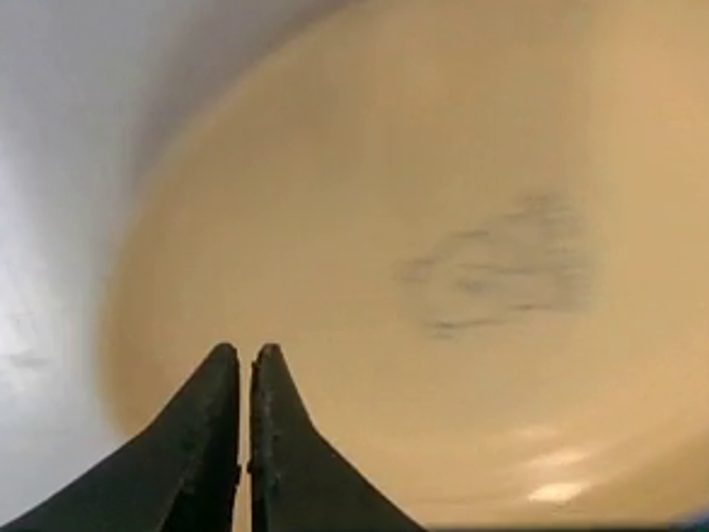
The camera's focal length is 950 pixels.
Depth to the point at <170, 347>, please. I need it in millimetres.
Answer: 242 millimetres
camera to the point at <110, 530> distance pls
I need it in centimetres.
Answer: 7.7 centimetres
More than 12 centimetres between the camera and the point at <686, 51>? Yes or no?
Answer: Yes
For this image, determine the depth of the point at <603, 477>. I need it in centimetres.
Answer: 30.4 centimetres
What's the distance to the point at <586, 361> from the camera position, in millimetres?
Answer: 268 millimetres
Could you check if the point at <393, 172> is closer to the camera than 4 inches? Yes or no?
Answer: No
